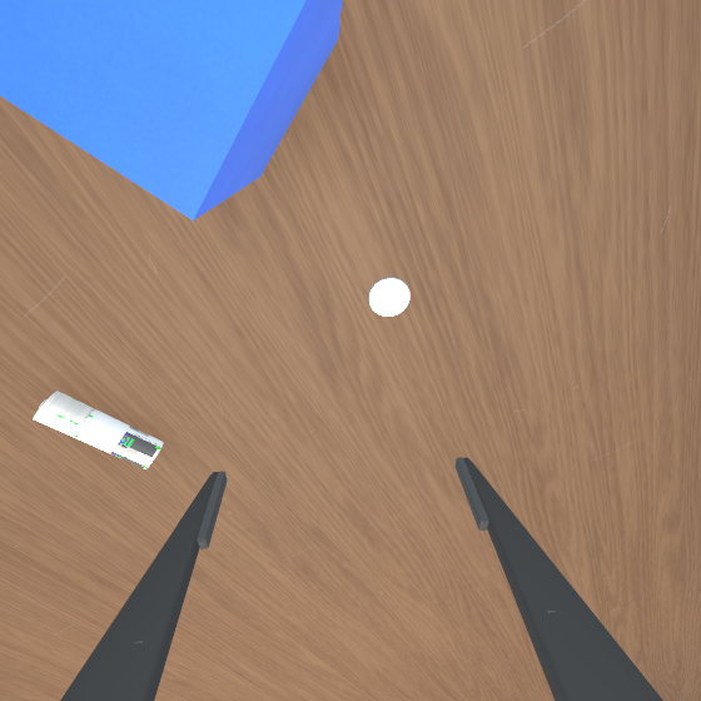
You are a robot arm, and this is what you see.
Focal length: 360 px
- Please verify whether the lens is less than 3.1cm from the block at (168,83). (yes/no)
= No.
- From this vantage point, how far off is point (632,531), in cm? Leave out the unit.
= 31.5
- How much distance separates the camera from the coin at (389,297), in cm? Leave out the unit.
= 18.9
- how far away is the coin at (389,297) from the battery at (98,429)
Measure in cm. Leave out the unit.
= 18.0
- Need depth of the battery at (98,429) from the camera. Measure in cm. Leave out the unit.
= 20.7
- What is the depth value of point (271,674), in cm? Leave out the unit.
= 43.0
- Of the two, point (374,89) and point (523,491), which is closest to the camera?
= point (374,89)
